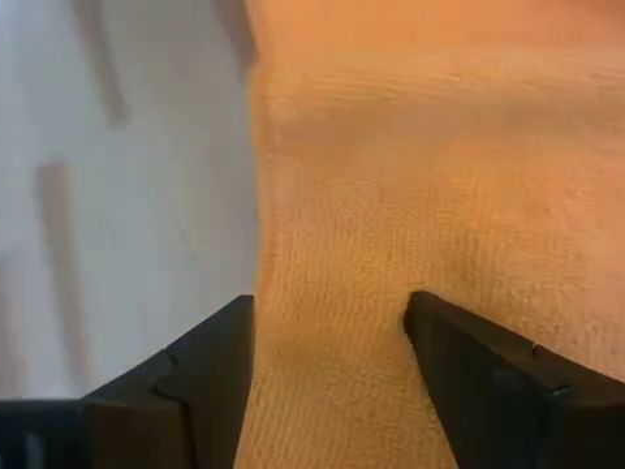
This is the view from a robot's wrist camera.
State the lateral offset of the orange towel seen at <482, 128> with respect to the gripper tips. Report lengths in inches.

right 1.6

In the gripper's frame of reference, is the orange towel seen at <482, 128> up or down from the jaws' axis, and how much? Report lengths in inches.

up 1.7

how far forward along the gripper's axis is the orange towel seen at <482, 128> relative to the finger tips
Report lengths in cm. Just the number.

2.2

